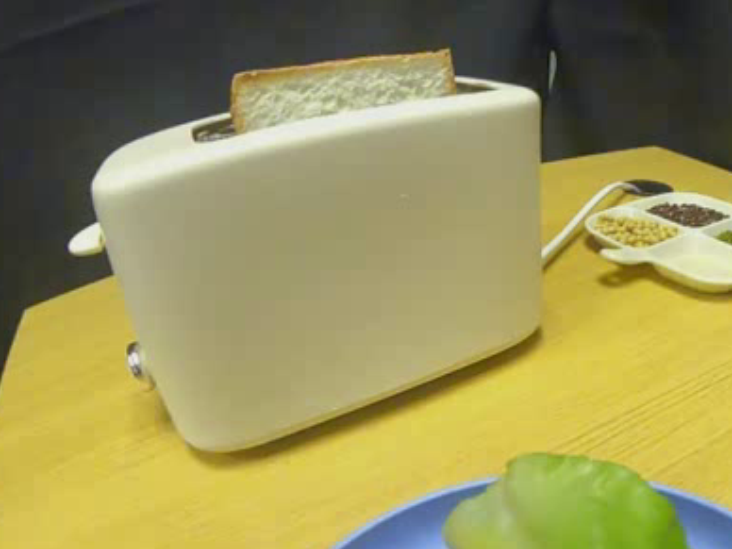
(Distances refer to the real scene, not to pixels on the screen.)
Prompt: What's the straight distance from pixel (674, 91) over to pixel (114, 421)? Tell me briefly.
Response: 77.1 centimetres or so.

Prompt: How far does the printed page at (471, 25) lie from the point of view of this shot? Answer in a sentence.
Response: This image doesn't seem to have a printed page in it.

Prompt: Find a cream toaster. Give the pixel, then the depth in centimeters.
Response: (325, 257), 26.9 centimetres

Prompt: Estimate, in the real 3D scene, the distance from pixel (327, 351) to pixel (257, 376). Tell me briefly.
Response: It comes to 3.6 centimetres.

